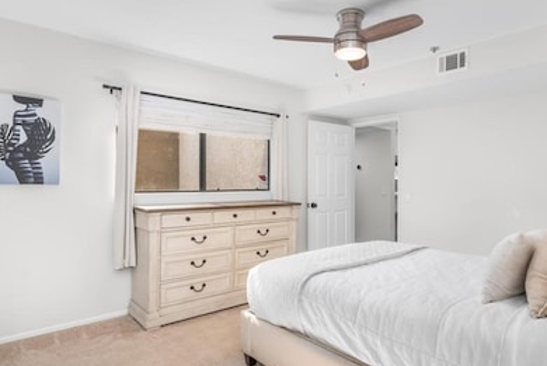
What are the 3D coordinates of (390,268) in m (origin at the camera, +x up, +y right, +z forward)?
(-0.55, 0.76, 2.32)

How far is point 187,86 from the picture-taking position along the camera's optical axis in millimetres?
4179

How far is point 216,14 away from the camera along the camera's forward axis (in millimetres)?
2967

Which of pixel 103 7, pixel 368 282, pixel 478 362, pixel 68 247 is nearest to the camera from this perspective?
pixel 478 362

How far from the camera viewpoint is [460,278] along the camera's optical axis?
204 cm

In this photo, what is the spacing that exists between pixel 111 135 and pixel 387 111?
330 cm

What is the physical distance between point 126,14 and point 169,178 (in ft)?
5.35

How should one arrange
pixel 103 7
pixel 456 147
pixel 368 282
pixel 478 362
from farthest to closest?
pixel 456 147 > pixel 103 7 > pixel 368 282 > pixel 478 362

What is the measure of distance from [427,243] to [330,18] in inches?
119

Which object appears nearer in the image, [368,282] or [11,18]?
[368,282]

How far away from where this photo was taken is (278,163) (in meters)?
4.80

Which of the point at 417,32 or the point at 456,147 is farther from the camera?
the point at 456,147

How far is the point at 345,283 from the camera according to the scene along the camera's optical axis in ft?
6.63

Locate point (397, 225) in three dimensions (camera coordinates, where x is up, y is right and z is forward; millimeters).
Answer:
(-574, 1712, 4898)

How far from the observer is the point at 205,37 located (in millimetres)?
3424

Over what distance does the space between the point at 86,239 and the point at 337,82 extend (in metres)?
3.20

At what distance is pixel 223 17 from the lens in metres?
3.01

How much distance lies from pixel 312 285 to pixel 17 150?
2.65 metres

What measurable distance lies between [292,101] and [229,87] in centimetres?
96

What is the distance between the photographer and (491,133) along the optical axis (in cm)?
391

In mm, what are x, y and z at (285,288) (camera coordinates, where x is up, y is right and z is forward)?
(-639, 86, 2253)

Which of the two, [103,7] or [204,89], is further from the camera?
[204,89]

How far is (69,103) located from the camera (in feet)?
11.5
